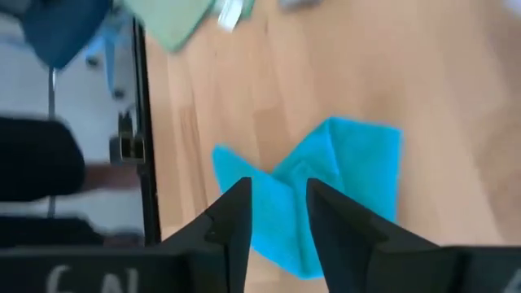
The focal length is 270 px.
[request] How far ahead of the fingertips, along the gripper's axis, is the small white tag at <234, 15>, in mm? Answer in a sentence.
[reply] Ignoring sideways offset, the small white tag at <234, 15> is ahead of the fingertips along the tool axis by 360 mm.
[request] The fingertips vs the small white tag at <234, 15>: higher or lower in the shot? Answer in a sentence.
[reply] The fingertips are lower in the shot.
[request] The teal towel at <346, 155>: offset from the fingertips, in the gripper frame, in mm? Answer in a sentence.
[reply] Go 94 mm to the right, 66 mm down and 199 mm forward.
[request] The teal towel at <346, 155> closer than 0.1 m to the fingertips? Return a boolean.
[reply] False
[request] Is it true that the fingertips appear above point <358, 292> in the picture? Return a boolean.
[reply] True.
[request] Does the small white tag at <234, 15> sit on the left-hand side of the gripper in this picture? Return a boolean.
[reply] True
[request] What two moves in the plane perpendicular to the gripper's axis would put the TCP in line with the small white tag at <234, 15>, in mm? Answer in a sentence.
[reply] It's 50 mm to the left and 102 mm up in the gripper's frame.
